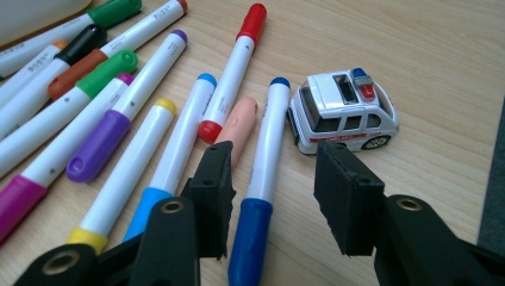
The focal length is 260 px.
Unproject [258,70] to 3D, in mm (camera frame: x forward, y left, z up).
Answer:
(199, -4, 55)

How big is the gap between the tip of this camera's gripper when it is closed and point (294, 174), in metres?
0.048

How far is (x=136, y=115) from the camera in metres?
0.174

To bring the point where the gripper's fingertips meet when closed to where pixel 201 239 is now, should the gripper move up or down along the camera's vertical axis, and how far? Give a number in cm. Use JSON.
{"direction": "down", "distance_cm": 2.1}

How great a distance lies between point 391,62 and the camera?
0.201 metres

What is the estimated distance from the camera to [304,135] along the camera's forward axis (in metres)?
0.150

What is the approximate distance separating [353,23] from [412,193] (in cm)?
15.4

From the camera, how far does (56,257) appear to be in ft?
0.182

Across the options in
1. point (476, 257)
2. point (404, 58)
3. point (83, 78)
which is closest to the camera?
point (476, 257)

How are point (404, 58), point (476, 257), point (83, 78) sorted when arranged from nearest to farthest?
point (476, 257) < point (83, 78) < point (404, 58)

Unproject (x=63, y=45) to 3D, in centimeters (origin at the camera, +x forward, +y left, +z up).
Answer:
(20.2, 14.8, 7.6)

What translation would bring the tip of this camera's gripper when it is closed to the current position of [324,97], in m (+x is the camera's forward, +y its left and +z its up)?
(0.023, -0.029, 0.031)

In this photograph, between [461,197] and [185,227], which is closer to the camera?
[185,227]

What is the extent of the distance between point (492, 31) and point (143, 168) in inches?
11.53

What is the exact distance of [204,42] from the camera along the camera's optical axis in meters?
0.217

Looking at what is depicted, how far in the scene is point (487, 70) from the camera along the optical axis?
194 mm

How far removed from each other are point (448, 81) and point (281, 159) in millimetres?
141

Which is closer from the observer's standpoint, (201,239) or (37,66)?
(201,239)

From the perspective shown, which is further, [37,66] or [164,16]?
[164,16]

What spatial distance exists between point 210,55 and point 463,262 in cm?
20.0

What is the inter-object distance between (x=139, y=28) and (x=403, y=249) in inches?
8.94

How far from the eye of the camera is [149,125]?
0.160 meters

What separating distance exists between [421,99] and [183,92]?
172 millimetres

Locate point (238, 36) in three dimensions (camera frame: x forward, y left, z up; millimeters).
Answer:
(201, 10, 83)

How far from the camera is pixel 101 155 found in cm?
15.3

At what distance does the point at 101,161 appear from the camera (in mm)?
153

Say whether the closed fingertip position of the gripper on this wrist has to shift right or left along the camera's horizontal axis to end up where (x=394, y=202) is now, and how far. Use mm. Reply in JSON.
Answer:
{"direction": "right", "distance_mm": 29}
